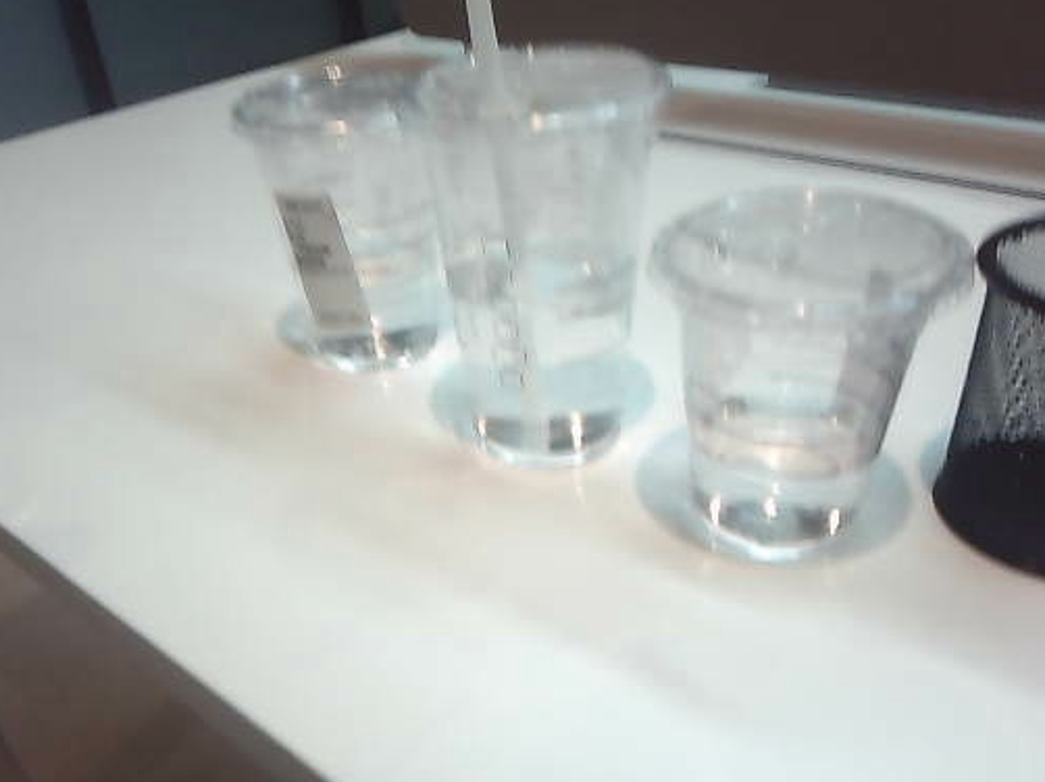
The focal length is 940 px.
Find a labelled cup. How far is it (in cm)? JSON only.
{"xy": [804, 290], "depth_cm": 27.1}
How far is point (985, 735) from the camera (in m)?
0.270
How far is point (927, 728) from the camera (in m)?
0.272
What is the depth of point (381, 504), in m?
0.379
